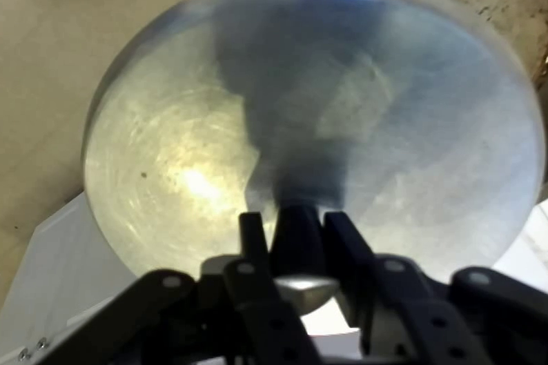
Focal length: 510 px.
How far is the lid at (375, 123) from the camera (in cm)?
15.0
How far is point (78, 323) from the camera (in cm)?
103.0
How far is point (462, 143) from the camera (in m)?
0.149
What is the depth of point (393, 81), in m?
0.139
